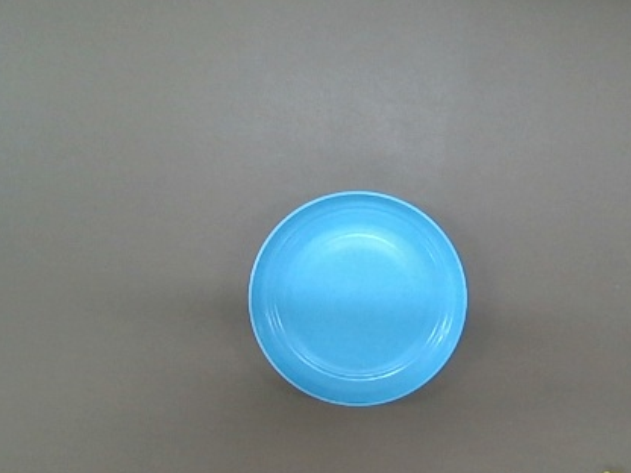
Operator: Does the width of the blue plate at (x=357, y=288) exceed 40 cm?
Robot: No
